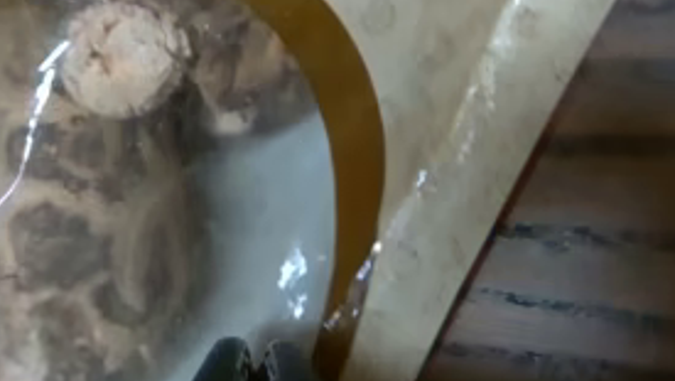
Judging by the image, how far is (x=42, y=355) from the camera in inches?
3.33

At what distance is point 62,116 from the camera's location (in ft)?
0.269

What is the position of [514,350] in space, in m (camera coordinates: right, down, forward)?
(0.020, 0.018, 0.097)

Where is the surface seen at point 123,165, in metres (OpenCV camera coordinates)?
(-0.023, -0.003, 0.084)

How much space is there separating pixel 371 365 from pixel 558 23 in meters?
0.045

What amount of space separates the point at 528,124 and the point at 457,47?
0.012m

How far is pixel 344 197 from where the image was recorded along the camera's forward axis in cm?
9.2

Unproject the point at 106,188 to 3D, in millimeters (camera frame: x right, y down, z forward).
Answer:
(-25, 0, 84)

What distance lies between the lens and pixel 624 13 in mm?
93

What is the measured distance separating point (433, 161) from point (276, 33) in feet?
0.076

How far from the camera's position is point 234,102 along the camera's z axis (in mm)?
88

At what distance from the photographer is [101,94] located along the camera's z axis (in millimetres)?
82

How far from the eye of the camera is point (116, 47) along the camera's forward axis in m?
0.081

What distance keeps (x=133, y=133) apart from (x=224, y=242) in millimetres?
18

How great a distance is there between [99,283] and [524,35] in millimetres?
55

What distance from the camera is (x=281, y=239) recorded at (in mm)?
93

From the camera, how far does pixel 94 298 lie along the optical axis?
85 millimetres

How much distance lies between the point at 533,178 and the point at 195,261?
0.132 feet
